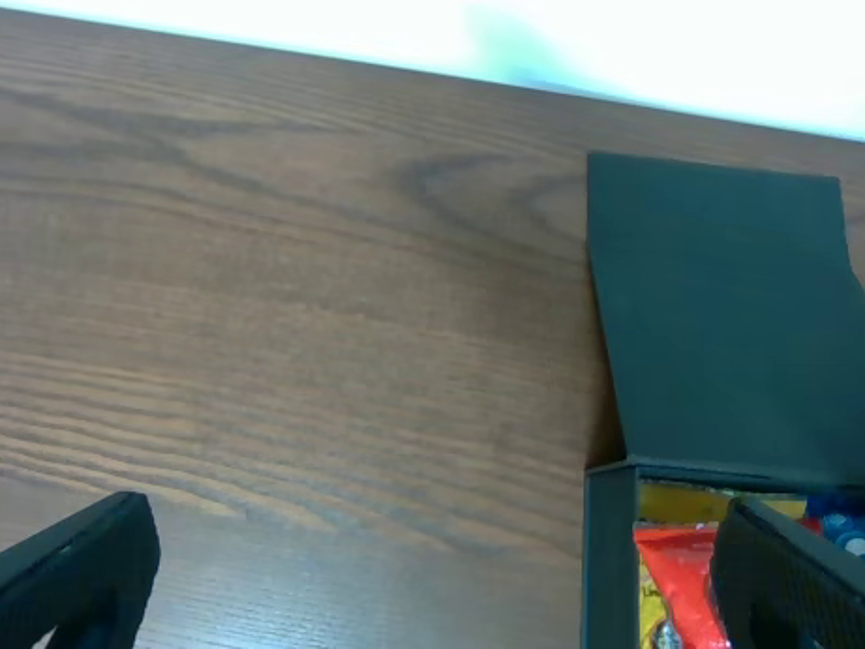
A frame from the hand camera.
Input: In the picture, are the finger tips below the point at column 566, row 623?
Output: No.
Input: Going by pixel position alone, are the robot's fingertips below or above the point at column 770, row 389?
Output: The robot's fingertips appear below the point at column 770, row 389 in the image.
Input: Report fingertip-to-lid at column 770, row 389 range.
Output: Something like 0.343 m.
